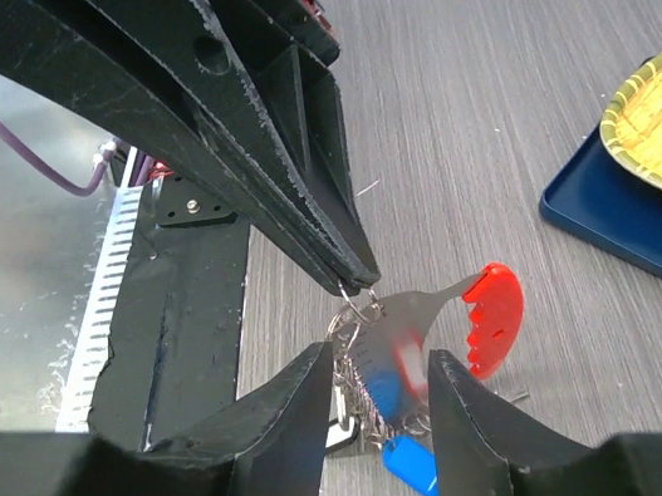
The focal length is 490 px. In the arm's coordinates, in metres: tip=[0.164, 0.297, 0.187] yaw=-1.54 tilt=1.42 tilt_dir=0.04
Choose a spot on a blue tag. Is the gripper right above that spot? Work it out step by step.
Blue tag: pixel (412, 467)
Where the gripper would land: (404, 466)
Offset right in the picture ≈ 0.004 m
Offset up in the picture ≈ -0.001 m
Picture right, in the arm's axes = (cos(yaw), sin(yaw)) = (cos(-1.54), sin(-1.54)) = (0.031, -1.000)
Picture up, in the arm's axes = (-sin(yaw), cos(yaw)) = (1.000, 0.031)
Move = offset right × picture right + offset up × picture up = 0.004 × (0.031, -1.000) + (-0.001) × (1.000, 0.031) = (-0.001, -0.004) m
New position = tip + move = (0.164, 0.297) + (-0.001, -0.004) = (0.163, 0.293) m
Length of the move = √((-0.001)² + (-0.004)²) = 0.004 m
Lined up (within 0.02 m)? 0.004 < 0.02, so yes
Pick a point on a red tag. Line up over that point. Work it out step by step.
Red tag: pixel (495, 320)
Where the gripper would land: (404, 466)
Offset right in the picture ≈ 0.045 m
Offset up in the picture ≈ 0.043 m
Picture right, in the arm's axes = (cos(yaw), sin(yaw)) = (cos(-1.54), sin(-1.54)) = (0.031, -1.000)
Picture up, in the arm's axes = (-sin(yaw), cos(yaw)) = (1.000, 0.031)
Move = offset right × picture right + offset up × picture up = 0.045 × (0.031, -1.000) + 0.043 × (1.000, 0.031) = (0.044, -0.044) m
New position = tip + move = (0.164, 0.297) + (0.044, -0.044) = (0.208, 0.253) m
Length of the move = √(0.044² + (-0.044)²) = 0.062 m
Lined up before the move (within 0.02 m)? 0.062 ≥ 0.02, so no
